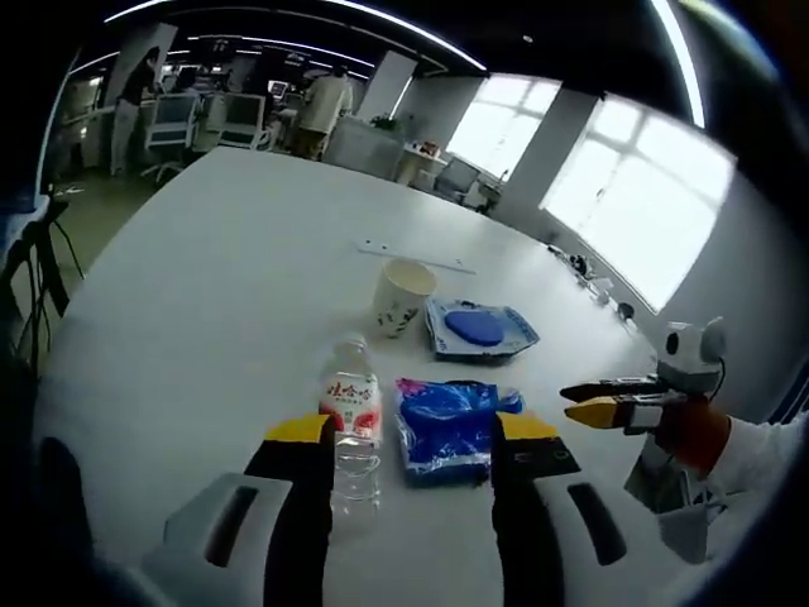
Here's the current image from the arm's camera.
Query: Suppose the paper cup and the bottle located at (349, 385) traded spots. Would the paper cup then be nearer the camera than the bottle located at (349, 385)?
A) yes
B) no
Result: A
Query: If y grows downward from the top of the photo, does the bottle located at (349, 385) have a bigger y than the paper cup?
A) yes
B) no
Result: A
